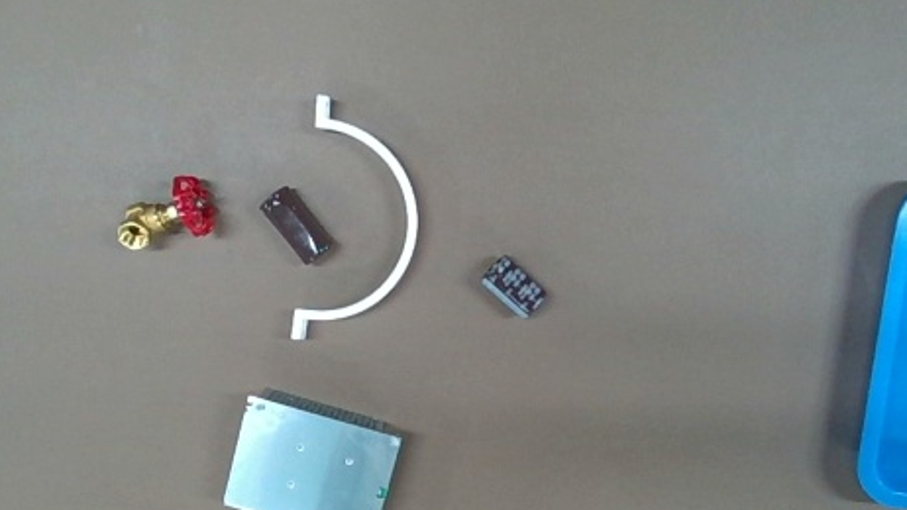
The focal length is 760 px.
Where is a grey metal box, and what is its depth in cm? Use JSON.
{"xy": [315, 465], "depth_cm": 62.7}
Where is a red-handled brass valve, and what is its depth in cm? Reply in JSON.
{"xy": [193, 210], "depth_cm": 59.9}
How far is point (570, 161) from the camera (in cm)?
61.4
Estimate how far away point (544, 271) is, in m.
0.63
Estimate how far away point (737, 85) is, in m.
0.60
